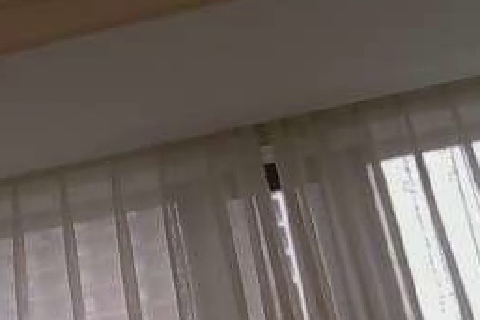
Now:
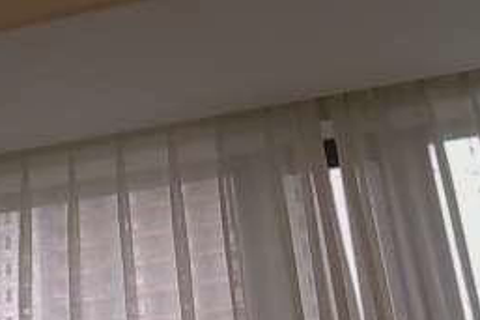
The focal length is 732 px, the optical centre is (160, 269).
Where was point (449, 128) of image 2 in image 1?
[385, 148]
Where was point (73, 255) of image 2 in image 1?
[21, 289]
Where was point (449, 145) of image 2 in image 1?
[385, 164]
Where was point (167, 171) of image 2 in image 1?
[110, 201]
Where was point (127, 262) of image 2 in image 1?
[76, 292]
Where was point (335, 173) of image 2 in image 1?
[276, 195]
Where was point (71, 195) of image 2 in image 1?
[16, 229]
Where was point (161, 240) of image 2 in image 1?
[108, 268]
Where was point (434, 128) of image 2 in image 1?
[370, 148]
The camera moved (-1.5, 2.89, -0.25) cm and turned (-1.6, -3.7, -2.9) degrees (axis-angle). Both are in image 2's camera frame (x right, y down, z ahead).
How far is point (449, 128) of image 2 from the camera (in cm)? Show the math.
Match in image 1: (385, 148)
Lens distortion: small
Without the rotation = (385, 148) rotated by (1.6, 3.7, 2.9) degrees = (446, 137)
Disparity in y = 137 − 128 = 9 px, too small to triangulate
Depth ≈ 255.0 cm
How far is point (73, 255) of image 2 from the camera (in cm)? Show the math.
Match in image 1: (21, 289)
Lens distortion: small
Without the rotation = (21, 289) rotated by (1.6, 3.7, 2.9) degrees = (69, 263)
Disparity in y = 263 − 255 = 8 px, too small to triangulate
Depth ≈ 264.6 cm
